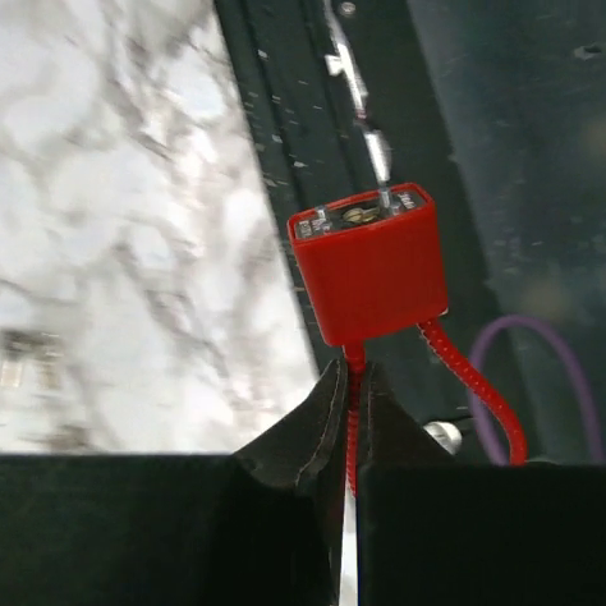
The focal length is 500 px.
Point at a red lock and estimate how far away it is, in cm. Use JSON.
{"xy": [368, 258], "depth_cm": 11.3}
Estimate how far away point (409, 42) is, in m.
0.389
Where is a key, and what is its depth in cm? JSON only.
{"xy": [15, 344], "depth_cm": 36.0}
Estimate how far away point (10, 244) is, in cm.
36.1
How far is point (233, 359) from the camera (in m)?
0.376
